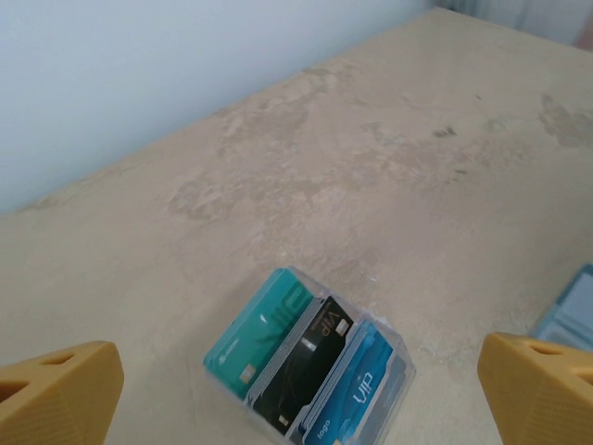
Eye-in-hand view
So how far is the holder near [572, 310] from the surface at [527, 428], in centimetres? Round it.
29 cm.

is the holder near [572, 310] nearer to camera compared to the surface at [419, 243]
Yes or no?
Yes.

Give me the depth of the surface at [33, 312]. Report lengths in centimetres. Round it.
36 cm.

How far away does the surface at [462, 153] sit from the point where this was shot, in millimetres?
443 mm.

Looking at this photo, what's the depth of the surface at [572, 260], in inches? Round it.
13 in.

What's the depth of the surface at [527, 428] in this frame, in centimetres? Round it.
8 cm.

